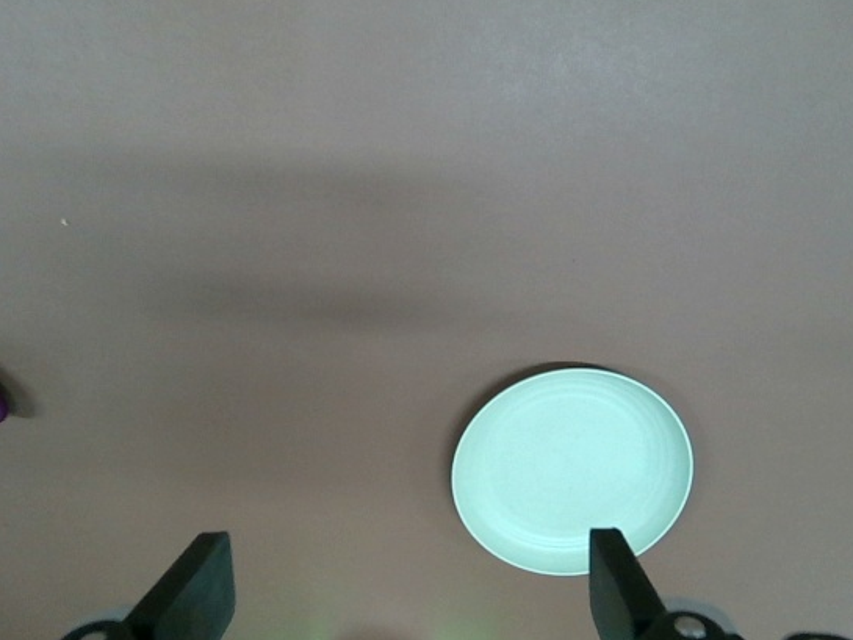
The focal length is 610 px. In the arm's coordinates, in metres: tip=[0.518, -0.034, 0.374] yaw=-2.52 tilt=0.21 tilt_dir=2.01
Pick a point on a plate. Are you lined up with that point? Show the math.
Plate: pixel (575, 451)
Going straight down, the gripper lands at: (450, 251)
Error right in the image ≈ 0.117 m
Error up in the image ≈ -0.194 m
Image right, in the arm's axes = (cos(yaw), sin(yaw)) = (cos(-2.52), sin(-2.52)) = (-0.813, -0.582)
Image up, in the arm's axes = (-sin(yaw), cos(yaw)) = (0.582, -0.813)
Move = error right × image right + error up × image up = 0.117 × (-0.813, -0.582) + (-0.194) × (0.582, -0.813) = (-0.208, 0.090) m
Target = tip + move = (0.518, -0.034) + (-0.208, 0.090) = (0.310, 0.056) m
Length of the move = √((-0.208)² + 0.090²) = 0.227 m
Lined up (within 0.02 m)? 0.227 ≥ 0.02, so no
